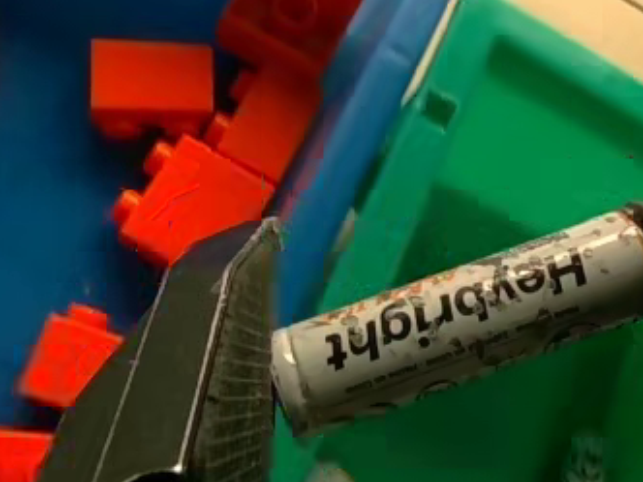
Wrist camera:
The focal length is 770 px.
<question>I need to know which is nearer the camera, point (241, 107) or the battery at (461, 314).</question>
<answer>the battery at (461, 314)</answer>
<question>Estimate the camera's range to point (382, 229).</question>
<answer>15.3 cm</answer>
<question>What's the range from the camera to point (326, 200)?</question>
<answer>15.0 cm</answer>
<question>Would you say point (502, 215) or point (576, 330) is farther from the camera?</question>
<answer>point (502, 215)</answer>
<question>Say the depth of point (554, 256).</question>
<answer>9.4 cm</answer>
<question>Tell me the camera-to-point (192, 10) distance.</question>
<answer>21.2 cm</answer>
